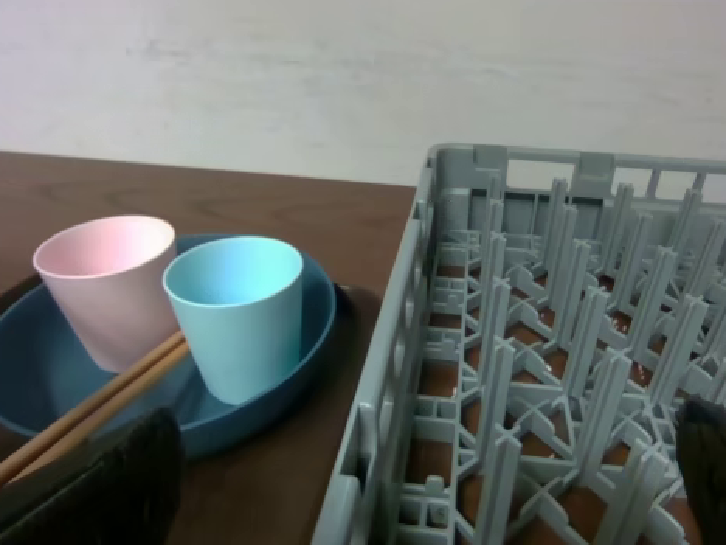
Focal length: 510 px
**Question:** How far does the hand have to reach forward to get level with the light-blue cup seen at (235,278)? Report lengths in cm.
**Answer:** About 20.9 cm along the axis.

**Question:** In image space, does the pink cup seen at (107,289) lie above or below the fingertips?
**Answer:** In the picture, the pink cup seen at (107,289) is above the fingertips.

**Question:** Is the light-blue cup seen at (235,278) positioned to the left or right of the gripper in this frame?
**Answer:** I'm going with left.

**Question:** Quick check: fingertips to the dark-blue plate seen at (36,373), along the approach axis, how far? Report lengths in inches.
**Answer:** Still 6.9 in.

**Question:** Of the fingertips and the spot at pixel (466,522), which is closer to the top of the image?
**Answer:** The fingertips are closer to the top edge than the spot at pixel (466,522).

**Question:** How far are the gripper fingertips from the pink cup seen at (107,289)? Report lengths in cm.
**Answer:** Approximately 25.6 cm.

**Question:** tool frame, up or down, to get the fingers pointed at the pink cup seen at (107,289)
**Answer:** For pointing at the pink cup seen at (107,289), the required vertical shift in the gripper's frame is down.

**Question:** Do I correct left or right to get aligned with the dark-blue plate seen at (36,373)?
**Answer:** Hmm, left.

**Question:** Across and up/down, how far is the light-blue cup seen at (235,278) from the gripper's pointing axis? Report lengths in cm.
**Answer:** To line the gripper up with the light-blue cup seen at (235,278) in its own frame, it should move 11.6 cm left and 6.8 cm down.

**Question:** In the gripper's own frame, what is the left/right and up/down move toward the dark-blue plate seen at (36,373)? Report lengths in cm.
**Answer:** Move the gripper 23.4 cm left and 11.6 cm down.

